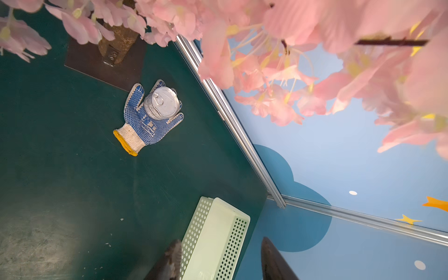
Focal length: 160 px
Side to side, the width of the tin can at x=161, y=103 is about 8.8 centimetres.
